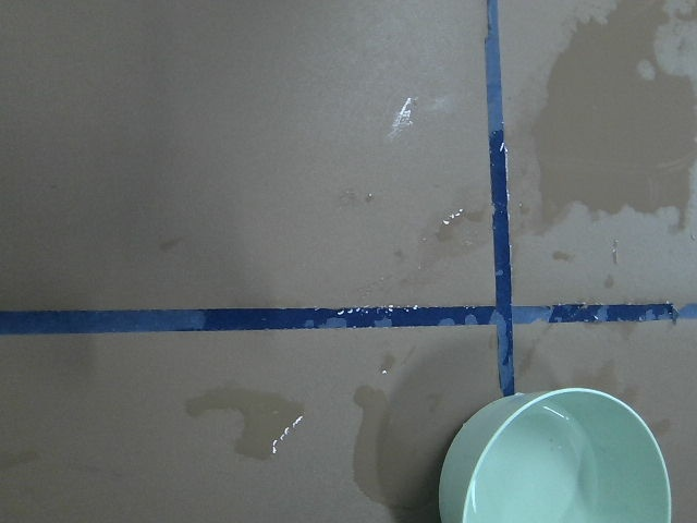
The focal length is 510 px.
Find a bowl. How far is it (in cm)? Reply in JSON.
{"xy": [567, 454], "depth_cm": 27.6}
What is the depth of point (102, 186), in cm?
22.4
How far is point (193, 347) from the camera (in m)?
0.231
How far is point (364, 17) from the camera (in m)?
0.268
